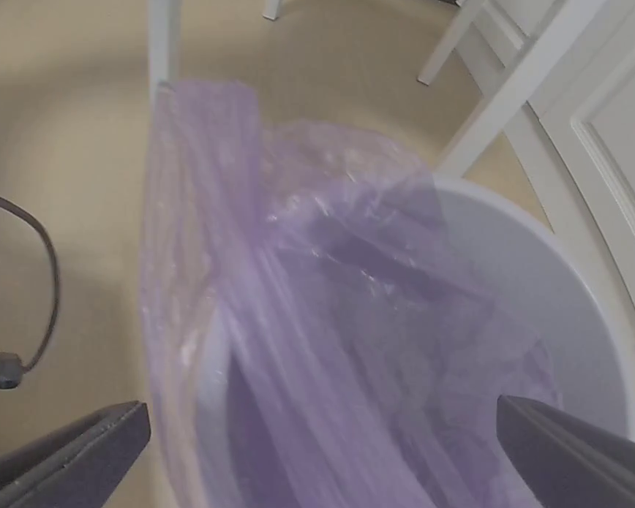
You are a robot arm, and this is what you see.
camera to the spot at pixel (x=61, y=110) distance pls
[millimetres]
Approximately 430 mm.
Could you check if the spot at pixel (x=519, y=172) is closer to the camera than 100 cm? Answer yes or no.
Yes.
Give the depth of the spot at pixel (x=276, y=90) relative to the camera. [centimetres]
Approximately 55.3 cm.
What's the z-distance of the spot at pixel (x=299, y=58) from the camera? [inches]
Approximately 24.0 in.
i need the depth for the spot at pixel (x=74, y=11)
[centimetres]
Approximately 53.0 cm.
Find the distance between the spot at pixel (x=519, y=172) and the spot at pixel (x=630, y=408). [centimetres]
Approximately 56.3 cm.
